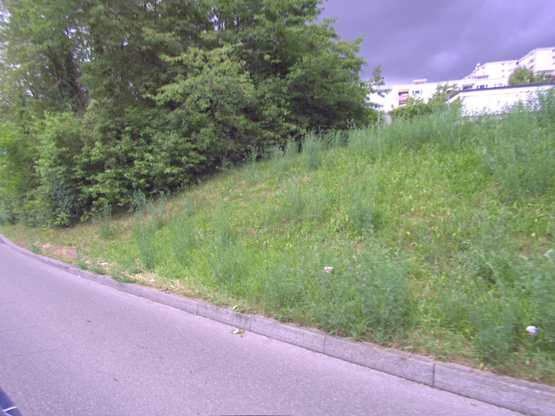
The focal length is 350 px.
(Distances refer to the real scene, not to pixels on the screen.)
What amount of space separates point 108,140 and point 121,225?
289 cm

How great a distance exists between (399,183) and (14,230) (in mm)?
18869

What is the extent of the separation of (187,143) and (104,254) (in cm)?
473

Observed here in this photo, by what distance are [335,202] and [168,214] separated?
16.5ft

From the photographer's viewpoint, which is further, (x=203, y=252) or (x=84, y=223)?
(x=84, y=223)

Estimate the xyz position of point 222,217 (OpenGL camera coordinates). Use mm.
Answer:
(-1283, -217, -7947)

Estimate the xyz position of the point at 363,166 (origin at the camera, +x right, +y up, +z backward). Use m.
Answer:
(1.80, 0.86, -7.44)

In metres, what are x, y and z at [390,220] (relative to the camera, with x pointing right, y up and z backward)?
(1.72, -0.19, -5.46)

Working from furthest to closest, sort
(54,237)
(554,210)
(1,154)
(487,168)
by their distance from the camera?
(1,154), (54,237), (487,168), (554,210)

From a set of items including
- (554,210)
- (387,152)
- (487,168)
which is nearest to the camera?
(554,210)

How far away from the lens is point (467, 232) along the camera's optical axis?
463cm

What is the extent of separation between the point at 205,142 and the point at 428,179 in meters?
6.55

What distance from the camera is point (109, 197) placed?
10.3 metres

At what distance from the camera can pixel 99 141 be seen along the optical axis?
10.5m

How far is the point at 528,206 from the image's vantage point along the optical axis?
4.63 metres

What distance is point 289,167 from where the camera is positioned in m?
9.05

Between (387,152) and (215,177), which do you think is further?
(215,177)

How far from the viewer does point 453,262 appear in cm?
434

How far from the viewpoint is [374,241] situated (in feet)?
14.4

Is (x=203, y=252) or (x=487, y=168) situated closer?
(x=487, y=168)

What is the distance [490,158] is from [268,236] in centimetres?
391

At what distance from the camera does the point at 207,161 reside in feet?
36.4

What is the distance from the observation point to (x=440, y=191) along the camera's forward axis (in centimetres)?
565
